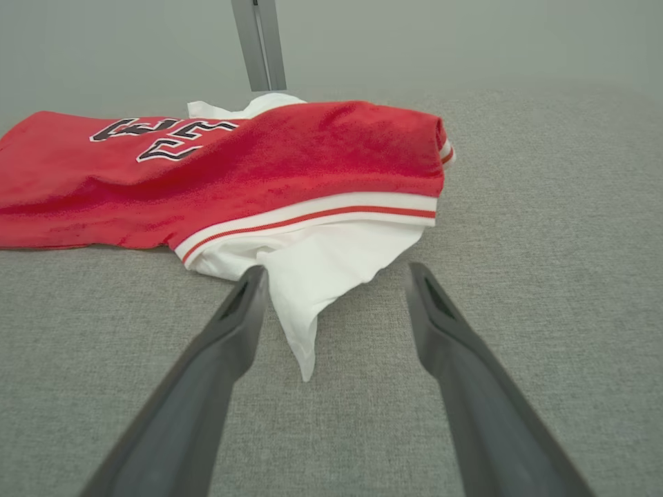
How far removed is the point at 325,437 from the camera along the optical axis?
0.15 meters

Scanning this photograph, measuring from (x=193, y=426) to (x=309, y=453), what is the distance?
11.0 centimetres

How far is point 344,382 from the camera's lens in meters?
0.17

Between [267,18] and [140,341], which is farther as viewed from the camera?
[267,18]

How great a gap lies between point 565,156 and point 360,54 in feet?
1.60

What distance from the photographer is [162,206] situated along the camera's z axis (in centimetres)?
23.3

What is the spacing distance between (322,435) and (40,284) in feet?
0.66

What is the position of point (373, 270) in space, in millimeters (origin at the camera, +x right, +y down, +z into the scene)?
(21, 11, 170)

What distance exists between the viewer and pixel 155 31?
2.046 ft

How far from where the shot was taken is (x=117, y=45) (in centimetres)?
64.1

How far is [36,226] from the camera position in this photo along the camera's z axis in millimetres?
233

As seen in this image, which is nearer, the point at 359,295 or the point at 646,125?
the point at 359,295

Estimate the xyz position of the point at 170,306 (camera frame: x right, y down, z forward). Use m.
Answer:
(-0.094, 0.034, 0.196)

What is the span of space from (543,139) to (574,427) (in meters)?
0.24

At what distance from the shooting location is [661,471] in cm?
14.0

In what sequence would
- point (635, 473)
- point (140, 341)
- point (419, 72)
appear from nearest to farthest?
point (635, 473), point (140, 341), point (419, 72)

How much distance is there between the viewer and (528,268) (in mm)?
205

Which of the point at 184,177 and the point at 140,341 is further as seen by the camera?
the point at 184,177

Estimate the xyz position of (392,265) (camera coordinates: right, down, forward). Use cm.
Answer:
(3.7, 1.1, 20.9)

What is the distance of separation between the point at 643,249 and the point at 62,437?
1.128ft

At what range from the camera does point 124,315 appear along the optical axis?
194mm

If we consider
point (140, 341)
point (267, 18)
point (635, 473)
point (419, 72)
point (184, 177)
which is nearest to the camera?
point (635, 473)

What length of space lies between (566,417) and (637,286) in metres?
0.10
